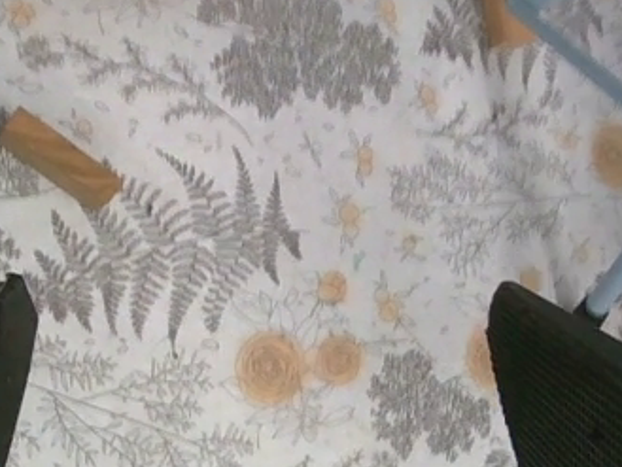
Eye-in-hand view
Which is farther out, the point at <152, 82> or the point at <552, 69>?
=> the point at <552, 69>
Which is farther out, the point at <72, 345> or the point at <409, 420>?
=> the point at <409, 420>
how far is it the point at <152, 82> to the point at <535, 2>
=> approx. 9.0 in
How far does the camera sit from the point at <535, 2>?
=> approx. 18.7 in
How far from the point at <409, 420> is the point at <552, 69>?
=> approx. 10.0 in
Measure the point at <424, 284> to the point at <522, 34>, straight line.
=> approx. 7.1 in
